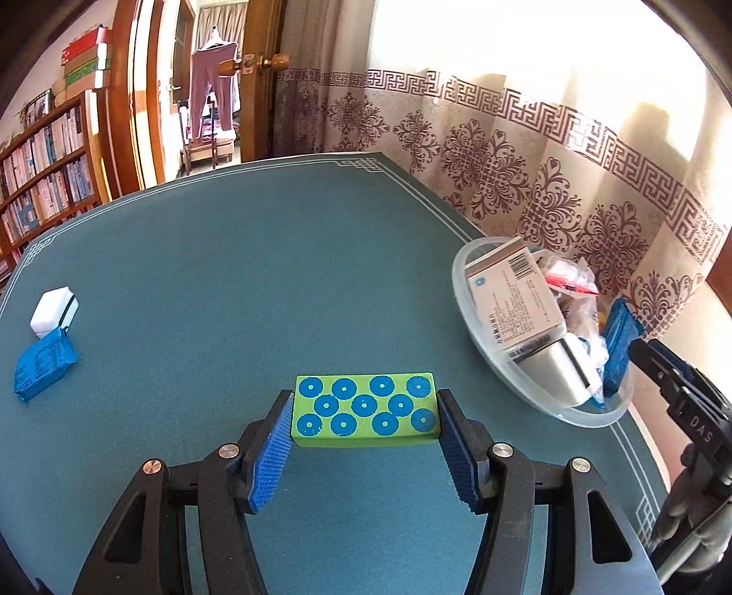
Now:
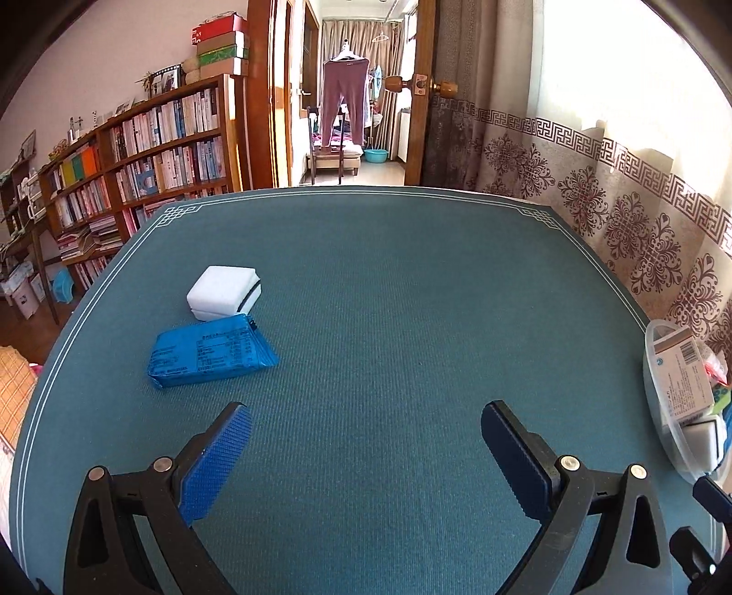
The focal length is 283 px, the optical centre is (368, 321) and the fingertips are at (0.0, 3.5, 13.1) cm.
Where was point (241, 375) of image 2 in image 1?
[63, 375]
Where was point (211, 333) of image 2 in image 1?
[42, 348]
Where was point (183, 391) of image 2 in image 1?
[36, 399]
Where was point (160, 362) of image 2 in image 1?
[19, 379]
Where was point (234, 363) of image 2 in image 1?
[53, 366]
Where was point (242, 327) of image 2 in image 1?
[57, 337]
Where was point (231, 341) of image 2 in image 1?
[51, 350]
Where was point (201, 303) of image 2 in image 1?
[37, 326]
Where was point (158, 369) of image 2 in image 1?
[18, 386]
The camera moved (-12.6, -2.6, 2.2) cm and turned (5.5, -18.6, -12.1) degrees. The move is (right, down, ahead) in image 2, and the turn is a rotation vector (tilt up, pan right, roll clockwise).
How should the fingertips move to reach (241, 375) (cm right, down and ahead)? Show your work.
Same point in image 1: (63, 375)
Lens distortion: too large to triangulate
Depth by eye ≈ 18.4 cm
Right of the camera ≈ -9.0 cm
Down from the camera ≈ 3.9 cm
Offset = (right, down, depth) - fingertips = (-9.0, 3.9, 18.4) - (0.0, 3.5, 13.1) = (-9.0, 0.4, 5.3) cm
Between the fingers? no
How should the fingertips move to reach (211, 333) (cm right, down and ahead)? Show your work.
Same point in image 1: (42, 348)
Lens distortion: too large to triangulate
Depth by eye ≈ 17.9 cm
Right of the camera ≈ -11.2 cm
Down from the camera ≈ 0.9 cm
Offset = (right, down, depth) - fingertips = (-11.2, 0.9, 17.9) - (0.0, 3.5, 13.1) = (-11.2, -2.6, 4.8) cm
Between the fingers? no
